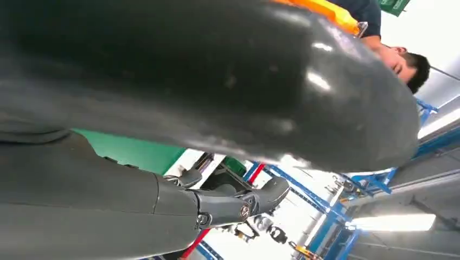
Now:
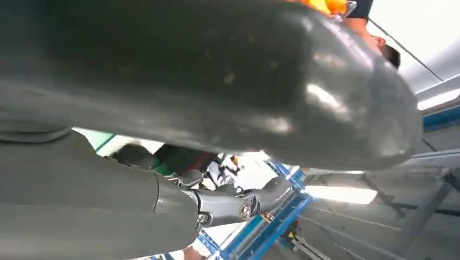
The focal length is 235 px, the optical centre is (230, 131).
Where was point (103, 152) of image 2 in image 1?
hidden
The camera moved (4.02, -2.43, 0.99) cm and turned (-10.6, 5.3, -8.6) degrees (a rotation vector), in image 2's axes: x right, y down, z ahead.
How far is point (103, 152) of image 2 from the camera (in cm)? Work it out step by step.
Match in image 1: hidden, so can't triangulate
Depth by eye: about 88.6 cm
